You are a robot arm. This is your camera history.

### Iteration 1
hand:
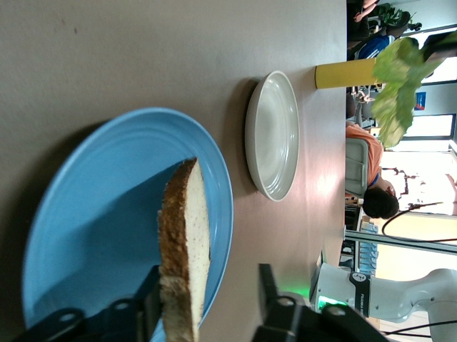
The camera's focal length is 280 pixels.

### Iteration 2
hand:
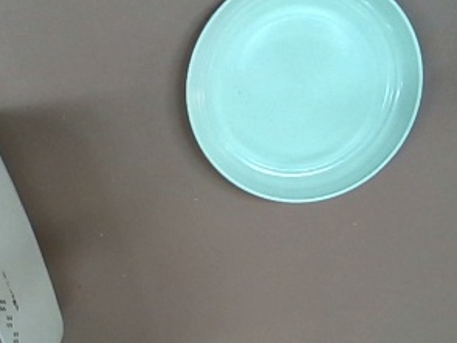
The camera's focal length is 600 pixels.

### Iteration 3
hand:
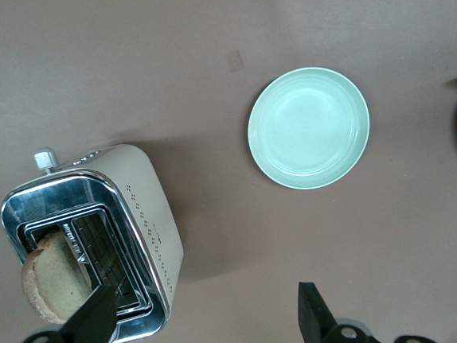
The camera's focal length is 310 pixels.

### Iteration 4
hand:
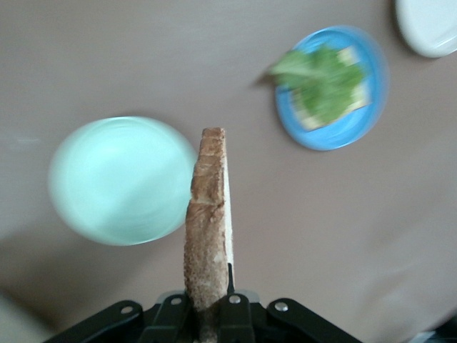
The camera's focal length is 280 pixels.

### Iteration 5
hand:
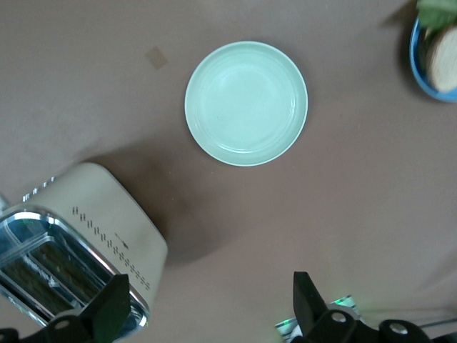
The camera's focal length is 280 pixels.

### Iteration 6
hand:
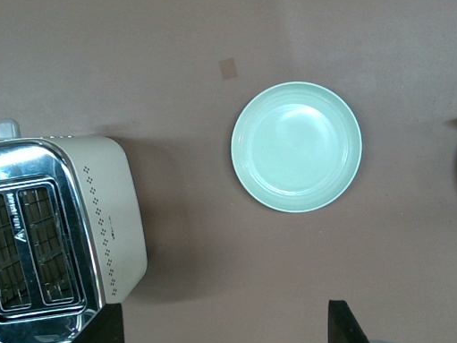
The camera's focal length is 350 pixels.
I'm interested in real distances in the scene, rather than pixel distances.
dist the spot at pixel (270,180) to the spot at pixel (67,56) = 37 cm
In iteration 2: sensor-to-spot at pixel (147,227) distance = 55 cm
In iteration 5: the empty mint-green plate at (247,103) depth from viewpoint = 46 cm
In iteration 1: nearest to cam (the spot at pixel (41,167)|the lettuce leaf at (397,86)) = The spot at pixel (41,167)
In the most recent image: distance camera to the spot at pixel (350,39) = 52 cm
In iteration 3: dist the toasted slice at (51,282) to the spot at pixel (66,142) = 25 cm
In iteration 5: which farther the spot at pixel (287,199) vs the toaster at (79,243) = The spot at pixel (287,199)
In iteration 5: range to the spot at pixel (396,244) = 59 cm
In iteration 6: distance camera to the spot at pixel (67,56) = 56 cm
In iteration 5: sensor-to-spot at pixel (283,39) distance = 43 cm
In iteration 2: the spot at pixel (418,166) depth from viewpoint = 58 cm
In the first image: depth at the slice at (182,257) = 14 cm
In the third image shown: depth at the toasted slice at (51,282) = 35 cm
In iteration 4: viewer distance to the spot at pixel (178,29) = 41 cm
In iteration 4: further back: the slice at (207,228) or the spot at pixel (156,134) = The spot at pixel (156,134)
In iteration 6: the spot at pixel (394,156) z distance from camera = 54 cm
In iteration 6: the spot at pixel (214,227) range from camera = 58 cm
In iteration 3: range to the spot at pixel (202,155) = 53 cm
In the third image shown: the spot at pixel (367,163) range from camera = 54 cm
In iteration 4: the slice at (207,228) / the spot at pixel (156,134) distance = 33 cm
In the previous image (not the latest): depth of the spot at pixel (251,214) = 55 cm
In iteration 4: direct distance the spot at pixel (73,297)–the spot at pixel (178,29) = 46 cm
